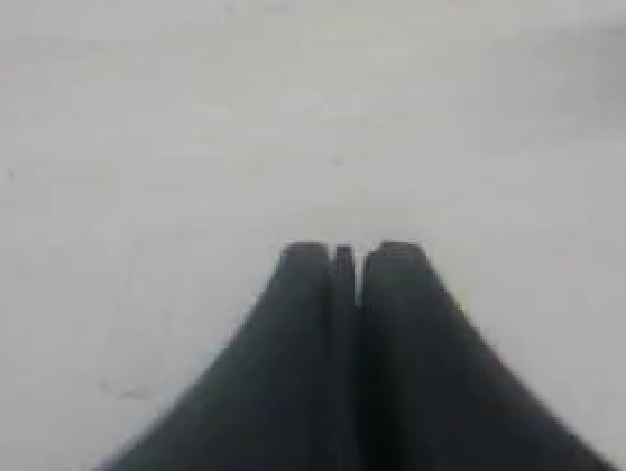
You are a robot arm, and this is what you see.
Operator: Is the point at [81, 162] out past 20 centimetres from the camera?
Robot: Yes.
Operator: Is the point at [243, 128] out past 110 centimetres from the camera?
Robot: No.
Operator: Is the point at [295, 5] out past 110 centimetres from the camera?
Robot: No.
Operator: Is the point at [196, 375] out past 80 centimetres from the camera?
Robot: No.
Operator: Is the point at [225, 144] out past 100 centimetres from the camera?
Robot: No.
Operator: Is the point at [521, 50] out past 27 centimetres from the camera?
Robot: Yes.
